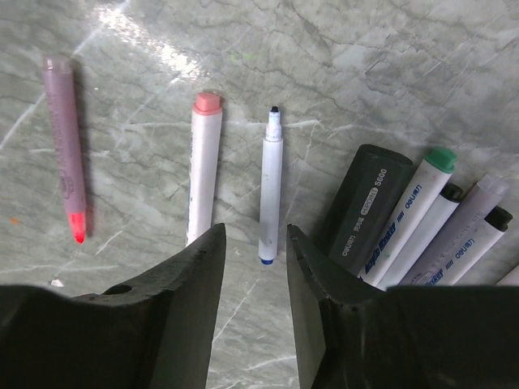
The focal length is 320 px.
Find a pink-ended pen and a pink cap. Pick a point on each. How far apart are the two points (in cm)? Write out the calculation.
Pink-ended pen: at (58, 80), depth ~ 14.0 cm
Pink cap: at (206, 105), depth ~ 13.2 cm
Gap across the image ~ 6.8 cm
Depth gap = 14.0 - 13.2 = 0.8 cm
Straight-line distance = sqrt(gap across the image**2 + depth gap**2) = sqrt(6.8**2 + 0.8**2) = 6.8 cm
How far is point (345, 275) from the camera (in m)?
0.088
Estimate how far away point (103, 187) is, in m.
0.174
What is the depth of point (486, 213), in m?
0.140
